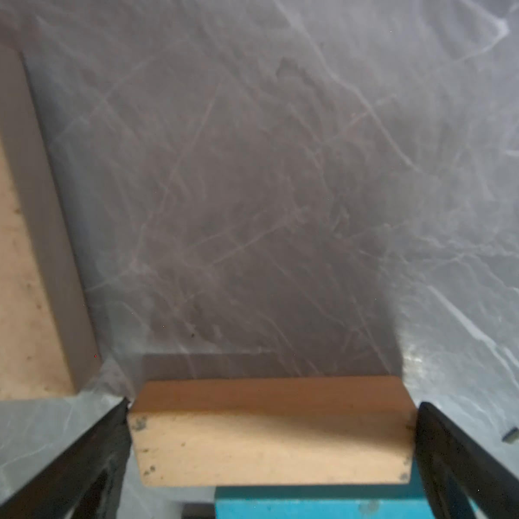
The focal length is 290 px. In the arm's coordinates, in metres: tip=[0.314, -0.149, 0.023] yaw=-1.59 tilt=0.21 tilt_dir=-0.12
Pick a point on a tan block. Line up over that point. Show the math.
Tan block: pixel (254, 431)
Where the gripper would land: (275, 419)
Gap right in the picture ~ -0.007 m
Gap up in the picture ~ 0.002 m
Picture right, in the arm's axes = (cos(yaw), sin(yaw)) = (cos(-1.59), sin(-1.59)) = (-0.019, -1.000)
Picture up, in the arm's axes = (-sin(yaw), cos(yaw)) = (1.000, -0.019)
Move = gap right * picture right + gap up * picture up = -0.007 * (-0.019, -1.000) + 0.002 * (1.000, -0.019) = (0.002, 0.007) m
Target = tip + move = (0.314, -0.149) + (0.002, 0.007) = (0.316, -0.142) m
Distance to move = sqrt(0.002**2 + 0.007**2) = 0.007 m
Lined up to begin with (within 0.02 m)? 0.007 < 0.02, so yes
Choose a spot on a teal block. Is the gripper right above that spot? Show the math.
Teal block: pixel (328, 501)
Where the gripper would land: (275, 419)
Gap right in the picture ~ 0.018 m
Gap up in the picture ~ -0.028 m
Picture right, in the arm's axes = (cos(yaw), sin(yaw)) = (cos(-1.59), sin(-1.59)) = (-0.019, -1.000)
Picture up, in the arm's axes = (-sin(yaw), cos(yaw)) = (1.000, -0.019)
Move = gap right * picture right + gap up * picture up = 0.018 * (-0.019, -1.000) + (-0.028) * (1.000, -0.019) = (-0.028, -0.017) m
Target = tip + move = (0.314, -0.149) + (-0.028, -0.017) = (0.286, -0.166) m
Distance to move = sqrt((-0.028)**2 + (-0.017)**2) = 0.033 m
Lined up (within 0.02 m)? 0.033 >= 0.02, so no
